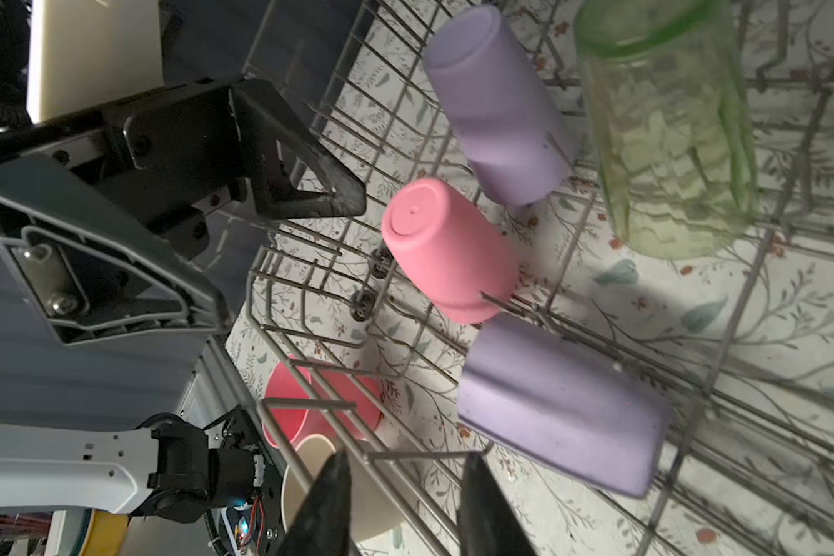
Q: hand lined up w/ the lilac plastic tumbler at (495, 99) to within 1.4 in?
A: no
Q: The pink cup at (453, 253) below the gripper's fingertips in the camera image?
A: no
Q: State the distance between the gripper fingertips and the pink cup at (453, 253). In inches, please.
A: 7.7
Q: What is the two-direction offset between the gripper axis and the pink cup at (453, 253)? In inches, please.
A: right by 1.1, down by 1.9
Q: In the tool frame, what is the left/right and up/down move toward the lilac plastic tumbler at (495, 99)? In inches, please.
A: right by 2.2, up by 1.6
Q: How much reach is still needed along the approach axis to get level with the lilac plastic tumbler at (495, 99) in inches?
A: 8.9
